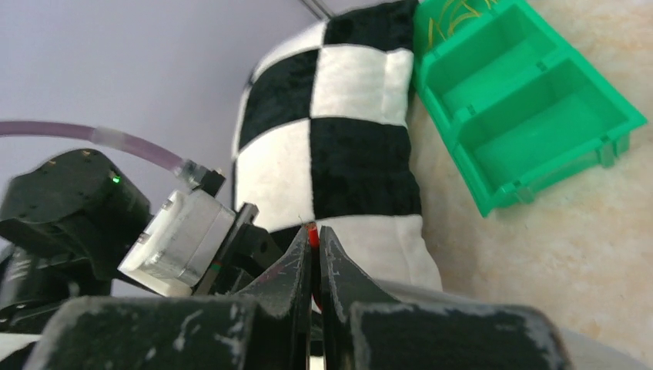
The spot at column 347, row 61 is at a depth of 0.512 m.
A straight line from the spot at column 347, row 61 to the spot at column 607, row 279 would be 0.428 m long.
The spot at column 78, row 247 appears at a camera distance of 0.207 m.
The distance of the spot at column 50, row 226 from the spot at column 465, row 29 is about 0.523 m.
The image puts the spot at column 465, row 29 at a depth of 0.476 m.
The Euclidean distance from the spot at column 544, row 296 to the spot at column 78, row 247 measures 0.455 m.
